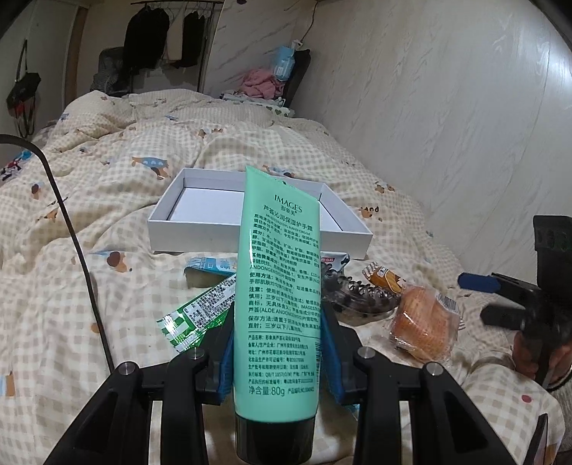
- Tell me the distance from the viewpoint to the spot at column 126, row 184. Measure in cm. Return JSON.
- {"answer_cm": 29.0}
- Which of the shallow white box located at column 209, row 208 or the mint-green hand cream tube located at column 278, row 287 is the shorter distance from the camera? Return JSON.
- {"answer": "mint-green hand cream tube"}
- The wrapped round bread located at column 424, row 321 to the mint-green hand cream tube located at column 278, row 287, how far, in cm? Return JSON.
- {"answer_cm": 14.2}
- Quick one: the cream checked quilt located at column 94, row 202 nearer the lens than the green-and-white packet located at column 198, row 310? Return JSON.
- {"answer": false}
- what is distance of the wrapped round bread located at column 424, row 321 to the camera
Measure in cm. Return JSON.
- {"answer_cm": 16.0}
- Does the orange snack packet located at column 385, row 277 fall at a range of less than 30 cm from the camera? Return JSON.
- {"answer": true}
